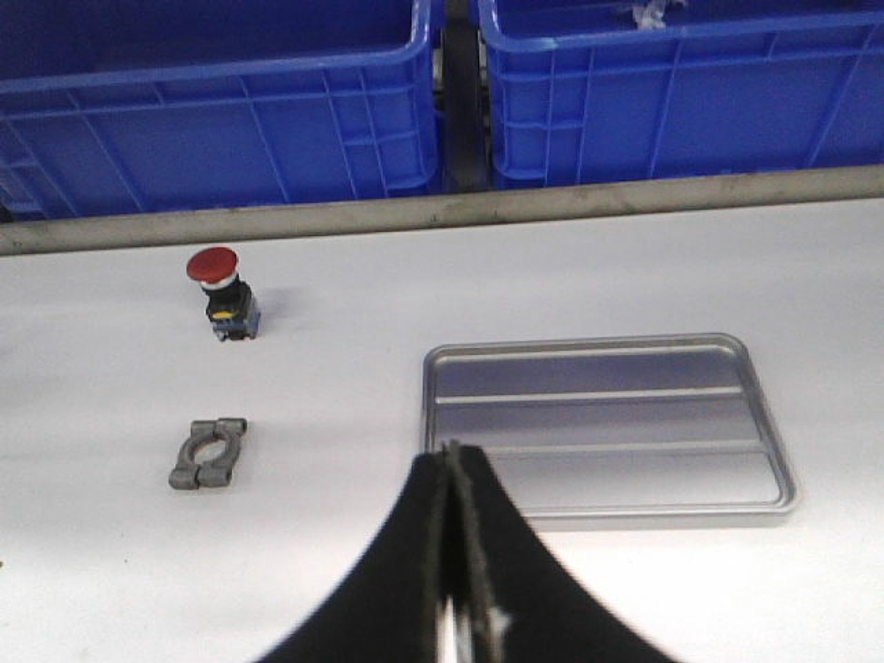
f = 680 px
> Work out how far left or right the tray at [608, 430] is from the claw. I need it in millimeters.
Approximately 111 mm right.
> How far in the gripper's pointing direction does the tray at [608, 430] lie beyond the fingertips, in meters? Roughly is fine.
That'd be 0.31 m.
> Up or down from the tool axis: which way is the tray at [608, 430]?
It's down in the gripper's frame.
